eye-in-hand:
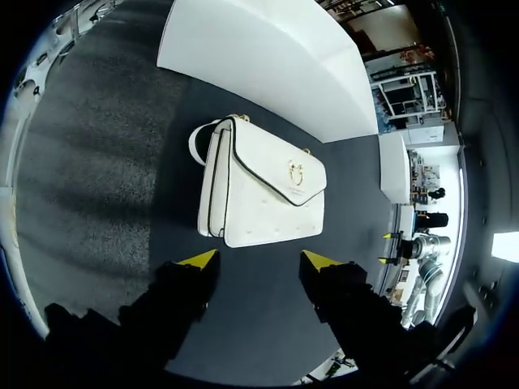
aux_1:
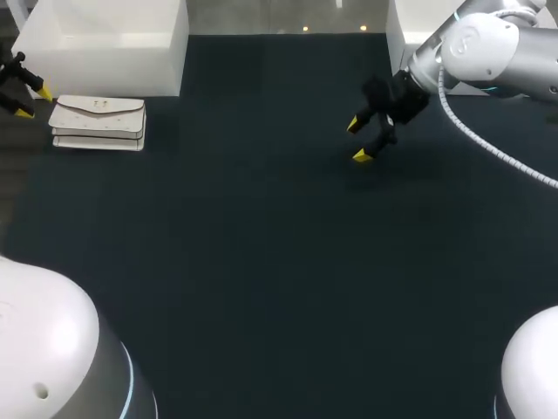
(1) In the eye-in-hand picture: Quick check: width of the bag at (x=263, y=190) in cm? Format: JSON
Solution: {"value_cm": 12.9}
